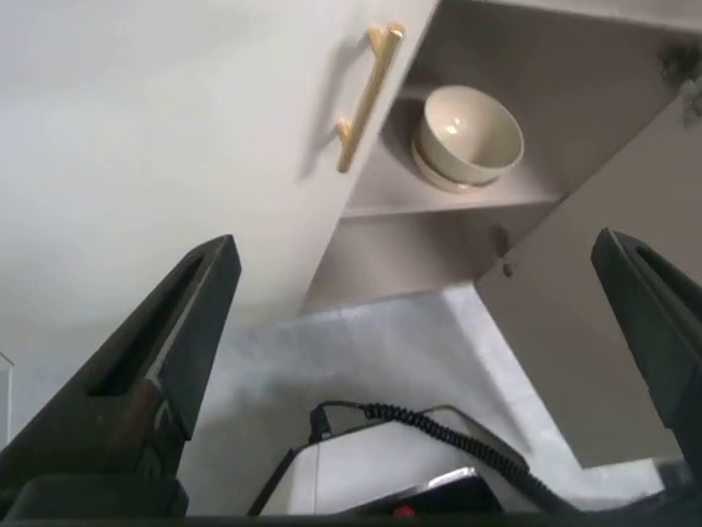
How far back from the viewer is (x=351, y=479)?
23.69 inches

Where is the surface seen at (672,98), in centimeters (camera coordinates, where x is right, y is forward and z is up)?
(37.0, 52.0, 19.0)

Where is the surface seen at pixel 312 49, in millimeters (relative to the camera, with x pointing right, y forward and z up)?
(-26, 326, 146)

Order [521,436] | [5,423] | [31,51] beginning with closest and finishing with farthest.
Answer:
[31,51] → [5,423] → [521,436]

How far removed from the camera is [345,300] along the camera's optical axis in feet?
2.65

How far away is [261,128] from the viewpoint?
0.38 metres

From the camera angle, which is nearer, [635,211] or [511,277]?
[635,211]

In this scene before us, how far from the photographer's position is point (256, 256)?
577 mm

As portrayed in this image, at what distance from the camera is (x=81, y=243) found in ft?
1.50

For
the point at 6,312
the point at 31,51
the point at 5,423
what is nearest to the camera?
the point at 31,51

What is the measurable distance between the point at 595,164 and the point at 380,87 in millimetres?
419

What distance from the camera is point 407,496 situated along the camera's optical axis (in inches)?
23.90

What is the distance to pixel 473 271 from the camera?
90.2 cm

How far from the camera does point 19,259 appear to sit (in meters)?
0.45

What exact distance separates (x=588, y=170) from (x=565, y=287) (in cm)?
18.3

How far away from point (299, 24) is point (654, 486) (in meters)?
1.20

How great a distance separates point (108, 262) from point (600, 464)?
0.78 m

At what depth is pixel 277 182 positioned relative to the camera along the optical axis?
0.45 m

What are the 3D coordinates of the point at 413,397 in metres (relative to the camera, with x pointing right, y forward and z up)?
(0.125, 0.937, -0.266)

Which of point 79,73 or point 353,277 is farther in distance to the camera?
point 353,277

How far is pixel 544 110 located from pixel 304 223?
41.3 cm

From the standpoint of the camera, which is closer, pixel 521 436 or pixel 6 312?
pixel 6 312

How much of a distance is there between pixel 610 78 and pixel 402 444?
554mm
